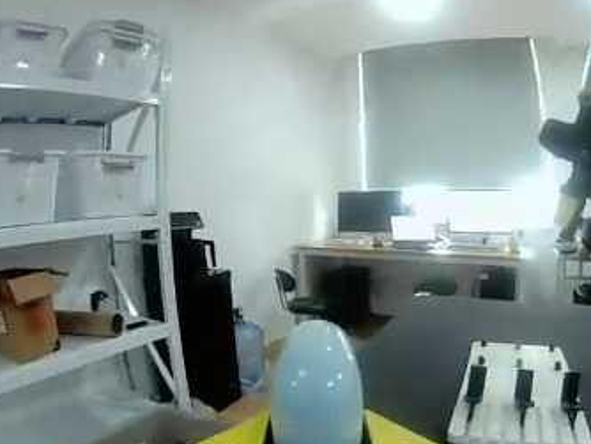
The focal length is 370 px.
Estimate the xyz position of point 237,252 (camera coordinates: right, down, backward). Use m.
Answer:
(-0.369, 0.189, -2.366)

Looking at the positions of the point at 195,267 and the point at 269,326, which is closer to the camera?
the point at 195,267

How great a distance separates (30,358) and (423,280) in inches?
80.67

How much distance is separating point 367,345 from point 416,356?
0.311 ft

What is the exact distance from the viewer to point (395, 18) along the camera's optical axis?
8.228 feet

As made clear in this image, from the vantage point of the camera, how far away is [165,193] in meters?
1.34

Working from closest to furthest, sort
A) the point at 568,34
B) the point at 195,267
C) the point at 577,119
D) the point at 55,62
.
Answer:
the point at 577,119 < the point at 55,62 < the point at 195,267 < the point at 568,34

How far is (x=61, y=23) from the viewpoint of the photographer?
1388 mm

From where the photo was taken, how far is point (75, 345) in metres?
1.07

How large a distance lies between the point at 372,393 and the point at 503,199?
2.38 metres

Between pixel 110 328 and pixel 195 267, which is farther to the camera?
pixel 195 267

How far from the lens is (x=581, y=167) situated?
0.37 m

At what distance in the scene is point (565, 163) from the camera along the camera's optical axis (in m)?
2.17

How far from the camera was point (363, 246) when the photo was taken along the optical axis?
8.443ft

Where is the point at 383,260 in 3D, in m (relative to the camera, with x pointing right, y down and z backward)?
(0.674, 0.293, -2.804)

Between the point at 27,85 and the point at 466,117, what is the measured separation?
279.5cm

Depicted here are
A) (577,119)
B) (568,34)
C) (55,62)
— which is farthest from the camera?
(568,34)

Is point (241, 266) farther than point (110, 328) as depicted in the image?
Yes

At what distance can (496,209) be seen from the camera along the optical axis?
2360 millimetres

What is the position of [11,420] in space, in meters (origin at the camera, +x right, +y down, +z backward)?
(-1.294, 0.811, -1.118)

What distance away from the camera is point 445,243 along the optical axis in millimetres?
2483

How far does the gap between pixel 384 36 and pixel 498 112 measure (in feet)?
3.67

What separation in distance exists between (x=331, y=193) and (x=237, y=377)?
73.42 inches
